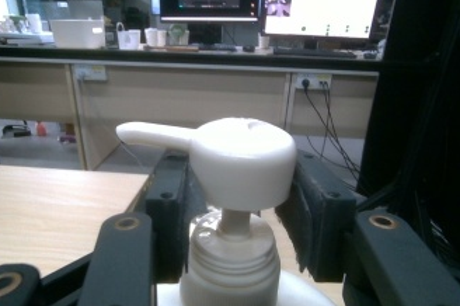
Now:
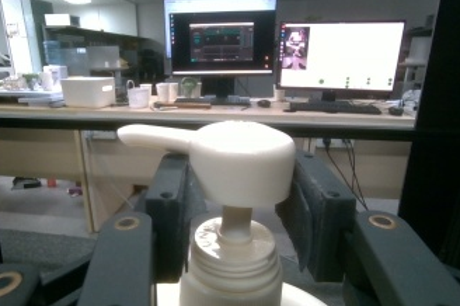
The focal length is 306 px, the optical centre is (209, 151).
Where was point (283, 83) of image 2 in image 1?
[268, 30]
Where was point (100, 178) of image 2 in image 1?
[92, 120]
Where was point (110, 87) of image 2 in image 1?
[100, 30]
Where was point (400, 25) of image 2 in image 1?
out of view
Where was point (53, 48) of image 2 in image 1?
[33, 1]
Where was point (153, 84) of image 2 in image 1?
[142, 31]
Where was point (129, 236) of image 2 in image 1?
on the gripper
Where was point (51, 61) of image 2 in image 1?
[30, 15]
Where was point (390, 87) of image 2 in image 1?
[366, 35]
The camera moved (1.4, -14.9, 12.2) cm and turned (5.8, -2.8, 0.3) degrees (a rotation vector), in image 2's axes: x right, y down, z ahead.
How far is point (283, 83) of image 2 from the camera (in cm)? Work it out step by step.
Same point in image 1: (268, 30)
Lens distortion: small
Without the rotation = (268, 30) rotated by (-5.8, 2.8, -0.3) degrees = (281, 63)
Parallax in y = 63 - 83 = -20 px
Pixels from centre = 63 - 151 = -88 px
Depth = (focal length · move down - pixels from centre · move ahead) / parallax = (306 · (-14.9) - (-88) · 12.2) / (-20) = (-4559.4 - (-1073.6)) / (-20) = -3485.8 / (-20) = 174.3 cm
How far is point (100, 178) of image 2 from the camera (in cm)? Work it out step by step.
Same point in image 1: (92, 120)
Lens distortion: small
Without the rotation = (92, 120) rotated by (-5.8, 2.8, -0.3) degrees = (109, 152)
Parallax in y = 152 - 178 = -26 px
Pixels from centre = 152 - 151 = 1 px
Depth = (focal length · move down - pixels from centre · move ahead) / parallax = (306 · (-14.9) - 1 · 12.2) / (-26) = (-4559.4 - 12.2) / (-26) = -4571.6 / (-26) = 175.8 cm
